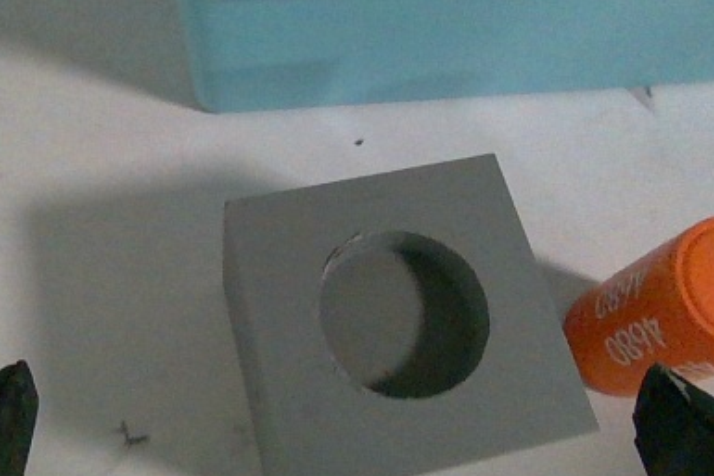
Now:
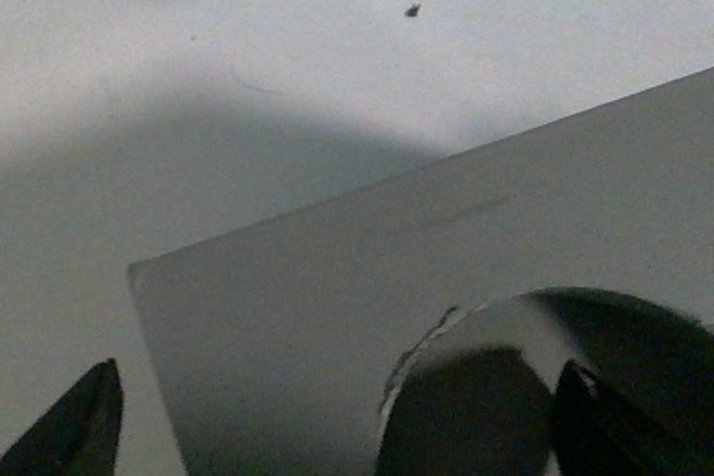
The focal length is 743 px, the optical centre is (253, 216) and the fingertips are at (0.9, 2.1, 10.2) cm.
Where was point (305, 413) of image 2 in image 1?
[292, 263]
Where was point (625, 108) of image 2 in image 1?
[433, 168]
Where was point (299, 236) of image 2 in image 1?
[297, 198]
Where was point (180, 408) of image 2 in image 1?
[242, 256]
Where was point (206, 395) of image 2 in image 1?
[253, 252]
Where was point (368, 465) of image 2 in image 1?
[317, 288]
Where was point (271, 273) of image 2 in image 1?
[284, 210]
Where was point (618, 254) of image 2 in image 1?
[425, 221]
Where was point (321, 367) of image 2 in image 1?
[301, 247]
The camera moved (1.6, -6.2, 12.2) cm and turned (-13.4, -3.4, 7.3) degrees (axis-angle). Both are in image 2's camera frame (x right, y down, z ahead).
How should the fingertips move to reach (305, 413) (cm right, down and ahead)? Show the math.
In image 1: (292, 263)
Lens distortion: small
With the camera's turn undone = (292, 263) rotated by (13.4, 3.4, -7.3) degrees = (332, 80)
Shift in y = 80 - 413 = -333 px
Pixels from centre = 80 - 216 = -136 px
Depth = (focal length · move down - pixels from centre · move ahead) / shift = (743 · (-6.2) - (-136) · 12.2) / (-333) = (-4606.6 - (-1659.2)) / (-333) = -2947.4 / (-333) = 8.9 cm
Right of the camera = (x - centre x) · depth / focal length = (305 - 253) · 8.9 / 743 = 0.6 cm
Down from the camera = (y - centre y) · depth / focal length = (413 - 216) · 8.9 / 743 = 2.4 cm
From the fingertips = (right, down, depth) - fingertips = (0.6, 2.4, 8.9) - (0.9, 2.1, 10.2) = (-0.3, 0.3, -1.3) cm
Between the fingers? yes
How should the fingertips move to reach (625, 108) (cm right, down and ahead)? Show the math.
In image 1: (433, 168)
Lens distortion: small
With the camera's turn undone = (433, 168) rotated by (13.4, 3.4, -7.3) degrees = (471, -42)
Shift in x = 471 - 625 = -154 px
Pixels from centre = 471 - 253 = 218 px
Depth = (focal length · move right - pixels from centre · move ahead) / shift = (743 · 1.6 - 218 · 12.2) / (-154) = (1188.8 - 2659.6) / (-154) = -1470.8 / (-154) = 9.6 cm
Right of the camera = (x - centre x) · depth / focal length = (625 - 253) · 9.6 / 743 = 4.8 cm
Down from the camera = (y - centre y) · depth / focal length = (108 - 216) · 9.6 / 743 = -1.4 cm
From the fingertips = (right, down, depth) - fingertips = (4.8, -1.4, 9.6) - (0.9, 2.1, 10.2) = (3.9, -3.5, -0.6) cm
Between the fingers? no
